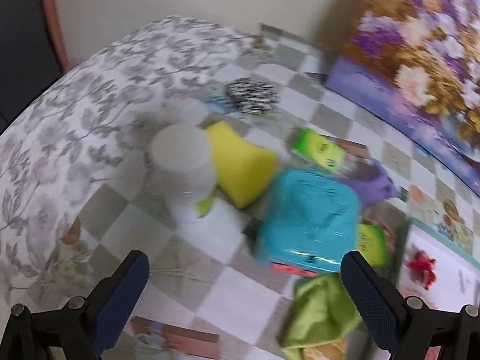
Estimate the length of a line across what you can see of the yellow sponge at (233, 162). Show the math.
Actual span ≈ 6.6 cm
Opposite edges: (219, 187), (247, 140)
Span in the image = √((247 − 219)² + (187 − 140)²) = 55 px
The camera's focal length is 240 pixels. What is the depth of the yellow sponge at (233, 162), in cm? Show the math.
Distance from the camera = focal length × actual span ÷ span in the image = 240 × 6.6 ÷ 55 = 28.8 cm
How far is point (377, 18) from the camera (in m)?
0.284
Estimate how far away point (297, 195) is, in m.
0.189
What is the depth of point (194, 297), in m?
0.219
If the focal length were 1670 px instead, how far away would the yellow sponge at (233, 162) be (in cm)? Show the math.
Distance from the camera = focal length × actual span ÷ span in the image = 1670 × 6.6 ÷ 55 = 200.4 cm
